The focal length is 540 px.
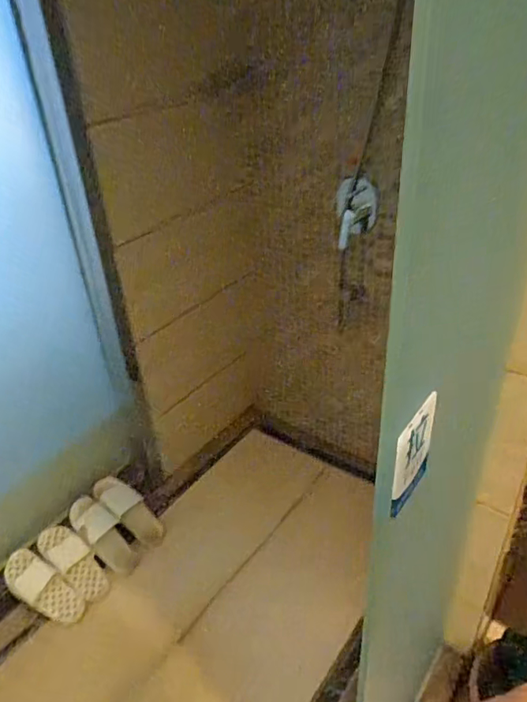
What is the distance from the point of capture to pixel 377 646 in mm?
1283

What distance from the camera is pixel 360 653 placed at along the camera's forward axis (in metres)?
1.280

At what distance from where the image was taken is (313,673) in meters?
1.422

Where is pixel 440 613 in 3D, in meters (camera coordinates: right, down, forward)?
(0.418, 0.619, 1.271)

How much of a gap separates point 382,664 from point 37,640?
0.865m

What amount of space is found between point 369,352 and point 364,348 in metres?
0.024

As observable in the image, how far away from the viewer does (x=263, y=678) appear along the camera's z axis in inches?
55.64

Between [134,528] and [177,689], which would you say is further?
[134,528]

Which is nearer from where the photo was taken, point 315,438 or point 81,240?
point 81,240

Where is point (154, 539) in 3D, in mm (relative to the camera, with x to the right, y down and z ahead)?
(-333, 575, 1638)

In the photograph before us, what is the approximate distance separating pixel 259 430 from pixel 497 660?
91.9cm

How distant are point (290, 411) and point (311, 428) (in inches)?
4.06

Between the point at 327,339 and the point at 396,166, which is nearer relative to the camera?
the point at 396,166

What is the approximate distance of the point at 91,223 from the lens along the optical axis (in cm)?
149.9

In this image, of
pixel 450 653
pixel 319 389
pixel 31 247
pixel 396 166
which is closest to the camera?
pixel 450 653

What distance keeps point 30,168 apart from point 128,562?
1115mm

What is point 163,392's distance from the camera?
1.754 m

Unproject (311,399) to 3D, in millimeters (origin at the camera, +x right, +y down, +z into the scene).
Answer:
(156, 158, 1756)

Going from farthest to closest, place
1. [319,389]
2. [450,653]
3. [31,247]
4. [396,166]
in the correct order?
[319,389], [31,247], [396,166], [450,653]

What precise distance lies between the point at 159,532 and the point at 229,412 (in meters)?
0.435

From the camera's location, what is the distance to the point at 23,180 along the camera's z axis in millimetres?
1342

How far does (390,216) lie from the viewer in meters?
1.325

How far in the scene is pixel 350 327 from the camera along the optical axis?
63.44 inches
